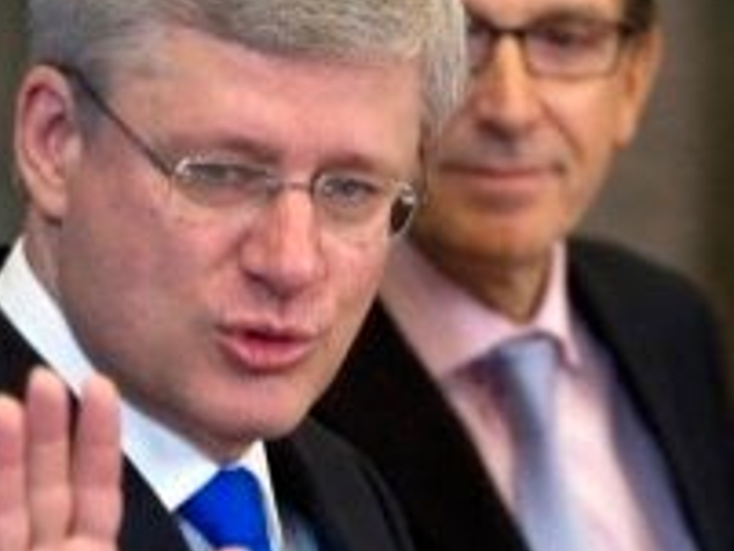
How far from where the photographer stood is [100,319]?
5.23m

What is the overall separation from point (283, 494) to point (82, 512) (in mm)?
1043

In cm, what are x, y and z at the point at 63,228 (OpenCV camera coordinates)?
(-16, -3, 525)

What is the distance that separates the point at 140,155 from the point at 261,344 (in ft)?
0.41

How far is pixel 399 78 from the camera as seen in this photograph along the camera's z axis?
17.1 feet

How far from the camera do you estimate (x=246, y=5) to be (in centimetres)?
506

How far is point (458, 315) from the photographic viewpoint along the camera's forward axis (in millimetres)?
6727

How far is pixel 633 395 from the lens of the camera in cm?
687

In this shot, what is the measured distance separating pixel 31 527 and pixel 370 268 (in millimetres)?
763

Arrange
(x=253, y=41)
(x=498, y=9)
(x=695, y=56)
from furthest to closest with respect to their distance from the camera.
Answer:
(x=695, y=56) → (x=498, y=9) → (x=253, y=41)

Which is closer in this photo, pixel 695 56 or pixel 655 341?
pixel 655 341

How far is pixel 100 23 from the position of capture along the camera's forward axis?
5.13m

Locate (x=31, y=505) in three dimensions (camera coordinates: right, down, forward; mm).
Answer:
(-158, 108, 4542)

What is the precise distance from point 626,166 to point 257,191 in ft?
19.3

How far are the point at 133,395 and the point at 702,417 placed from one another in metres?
1.76

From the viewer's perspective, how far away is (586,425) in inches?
270

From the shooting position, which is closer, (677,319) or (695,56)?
(677,319)

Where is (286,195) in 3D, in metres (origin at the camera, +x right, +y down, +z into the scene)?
(-0.04, -0.04, 5.14)

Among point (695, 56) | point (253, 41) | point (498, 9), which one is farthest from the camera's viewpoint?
point (695, 56)

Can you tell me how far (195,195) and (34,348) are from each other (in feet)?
0.58

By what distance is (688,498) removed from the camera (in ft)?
22.2

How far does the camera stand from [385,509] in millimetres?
5871

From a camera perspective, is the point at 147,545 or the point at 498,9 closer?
the point at 147,545
